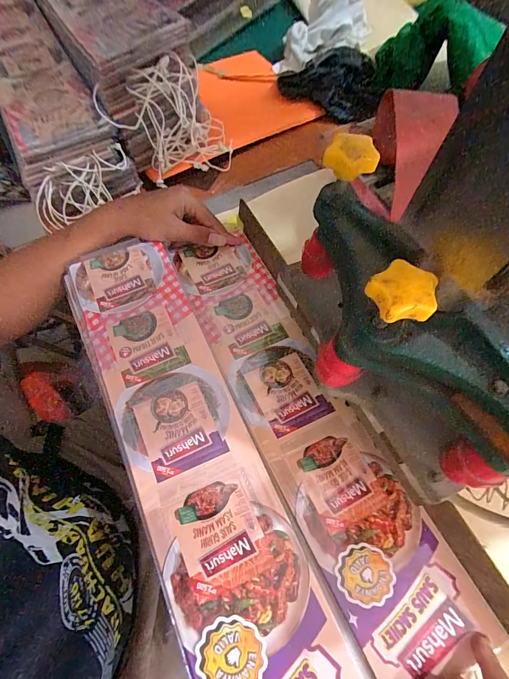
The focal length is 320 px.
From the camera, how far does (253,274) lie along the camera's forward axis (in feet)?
1.56

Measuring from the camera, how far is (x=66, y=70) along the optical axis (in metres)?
0.58

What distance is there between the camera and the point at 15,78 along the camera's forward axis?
0.58 meters

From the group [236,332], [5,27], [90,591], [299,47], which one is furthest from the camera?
[299,47]

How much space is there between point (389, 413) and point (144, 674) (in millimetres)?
412

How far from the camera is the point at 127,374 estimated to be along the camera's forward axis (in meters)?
0.35

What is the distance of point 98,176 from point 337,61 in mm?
474

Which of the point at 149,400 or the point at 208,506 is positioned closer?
the point at 208,506

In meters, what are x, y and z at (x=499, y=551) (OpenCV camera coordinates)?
(0.240, 0.212, 0.311)

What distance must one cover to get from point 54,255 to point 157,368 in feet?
0.77

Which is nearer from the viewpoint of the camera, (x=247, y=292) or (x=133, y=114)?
(x=247, y=292)

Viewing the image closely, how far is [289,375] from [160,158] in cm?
42.2

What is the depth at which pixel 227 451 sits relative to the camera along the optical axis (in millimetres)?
316

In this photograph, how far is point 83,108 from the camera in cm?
51.3

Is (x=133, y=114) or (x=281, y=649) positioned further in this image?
(x=133, y=114)

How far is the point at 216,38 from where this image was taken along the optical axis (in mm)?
891

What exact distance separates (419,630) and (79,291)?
50.9 centimetres

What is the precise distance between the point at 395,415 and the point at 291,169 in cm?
46.7

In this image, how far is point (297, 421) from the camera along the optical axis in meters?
0.37

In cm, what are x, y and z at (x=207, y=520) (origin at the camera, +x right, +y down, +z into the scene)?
(-4.4, 17.2, 28.1)

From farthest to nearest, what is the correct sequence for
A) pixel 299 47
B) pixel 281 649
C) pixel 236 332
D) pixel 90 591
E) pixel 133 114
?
pixel 299 47, pixel 133 114, pixel 236 332, pixel 90 591, pixel 281 649

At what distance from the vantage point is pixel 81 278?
413 millimetres

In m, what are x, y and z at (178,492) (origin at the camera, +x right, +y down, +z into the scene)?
(-0.074, 0.151, 0.294)
